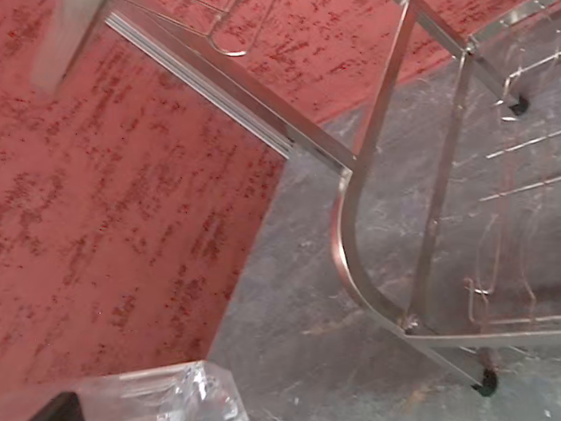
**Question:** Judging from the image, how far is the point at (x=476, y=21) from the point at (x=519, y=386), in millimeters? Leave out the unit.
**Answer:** 389

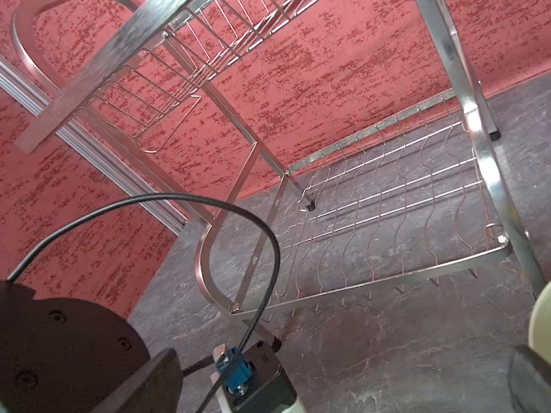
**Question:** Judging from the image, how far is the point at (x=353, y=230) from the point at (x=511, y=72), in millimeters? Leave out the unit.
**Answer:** 341

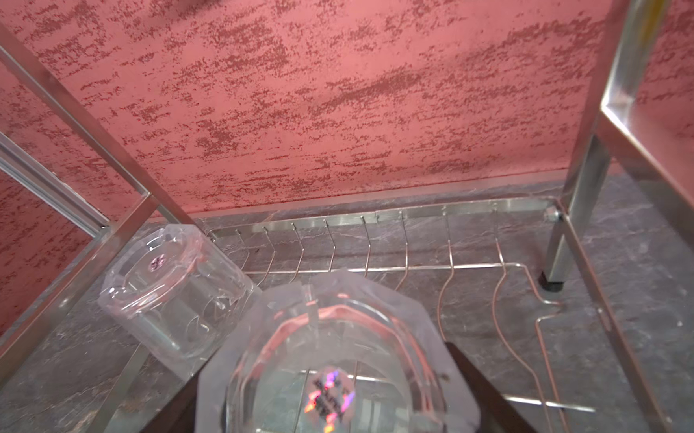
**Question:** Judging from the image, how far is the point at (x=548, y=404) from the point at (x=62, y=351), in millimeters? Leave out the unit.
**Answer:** 543

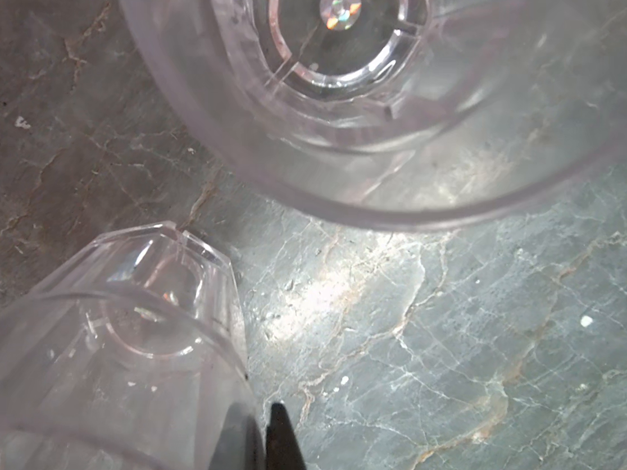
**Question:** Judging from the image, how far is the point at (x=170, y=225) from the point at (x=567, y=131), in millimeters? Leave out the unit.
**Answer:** 152

